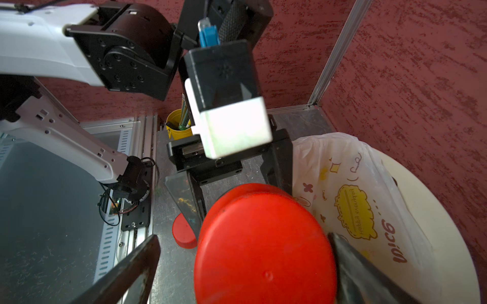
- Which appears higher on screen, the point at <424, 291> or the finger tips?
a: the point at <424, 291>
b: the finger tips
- b
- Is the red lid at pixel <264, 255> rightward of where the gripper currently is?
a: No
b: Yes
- b
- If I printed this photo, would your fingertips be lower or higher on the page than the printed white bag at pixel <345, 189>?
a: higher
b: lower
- b
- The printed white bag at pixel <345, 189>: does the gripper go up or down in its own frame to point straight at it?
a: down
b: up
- a
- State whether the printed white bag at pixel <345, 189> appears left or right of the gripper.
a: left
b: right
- b
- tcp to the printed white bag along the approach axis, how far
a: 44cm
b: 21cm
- b
